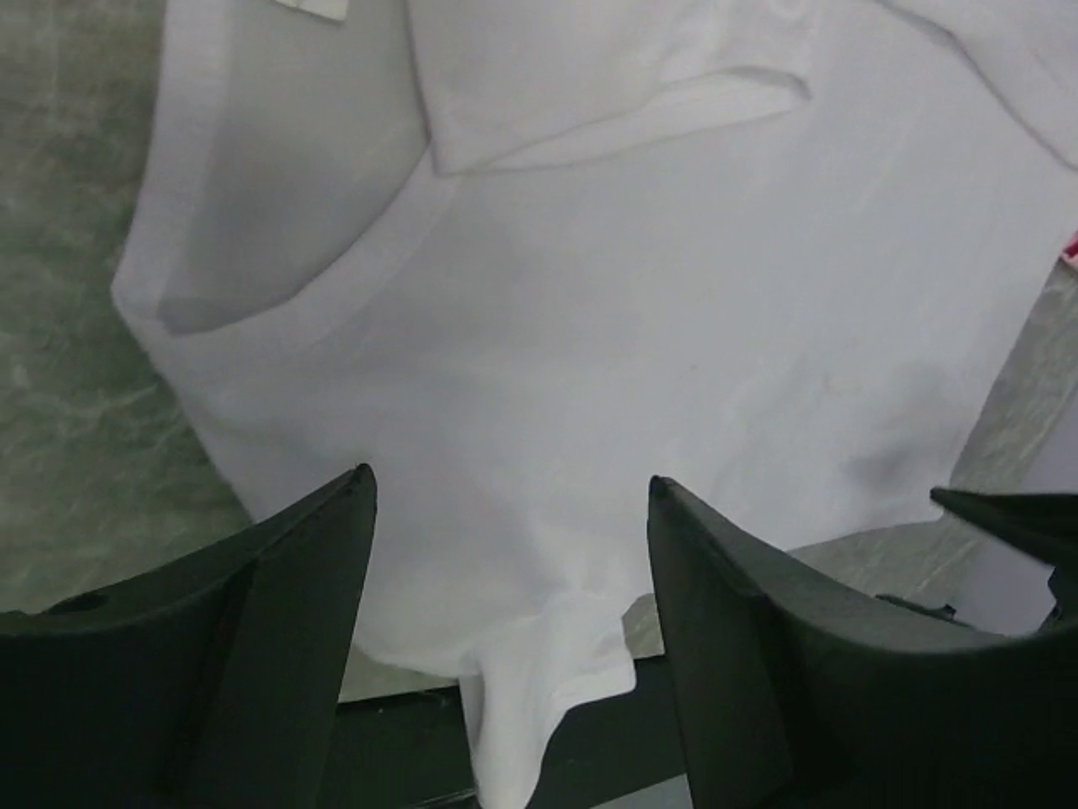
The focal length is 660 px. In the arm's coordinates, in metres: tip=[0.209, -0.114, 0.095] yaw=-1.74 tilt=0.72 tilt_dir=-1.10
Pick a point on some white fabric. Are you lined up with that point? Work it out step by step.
White fabric: at (551, 83)
Going straight down, the gripper lands at: (367, 361)
Gap right in the image ~ 0.069 m
Gap up in the image ~ 0.081 m
Image right, in the arm's axes = (cos(yaw), sin(yaw)) = (cos(-1.74), sin(-1.74)) = (-0.168, -0.986)
Image up, in the arm's axes = (-sin(yaw), cos(yaw)) = (0.986, -0.168)
Move = gap right * image right + gap up * image up = 0.069 * (-0.168, -0.986) + 0.081 * (0.986, -0.168) = (0.068, -0.082) m
Target = tip + move = (0.209, -0.114) + (0.068, -0.082) = (0.277, -0.196) m
Distance to move = sqrt(0.068**2 + (-0.082)**2) = 0.107 m
Lined up (within 0.02 m)? 0.107 >= 0.02, so no
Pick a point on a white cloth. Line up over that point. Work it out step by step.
White cloth: at (768, 312)
Going straight down, the gripper lands at: (367, 361)
Gap right in the image ~ 0.198 m
Gap up in the image ~ -0.019 m, after correcting for the viewing angle (in raw pixels, the point is above the landing spot)
Image right, in the arm's axes = (cos(yaw), sin(yaw)) = (cos(-1.74), sin(-1.74)) = (-0.168, -0.986)
Image up, in the arm's axes = (-sin(yaw), cos(yaw)) = (0.986, -0.168)
Move = gap right * image right + gap up * image up = 0.198 * (-0.168, -0.986) + (-0.019) * (0.986, -0.168) = (-0.052, -0.192) m
Target = tip + move = (0.209, -0.114) + (-0.052, -0.192) = (0.157, -0.306) m
Distance to move = sqrt((-0.052)**2 + (-0.192)**2) = 0.199 m
Lined up before the move (within 0.02 m)? 0.199 >= 0.02, so no
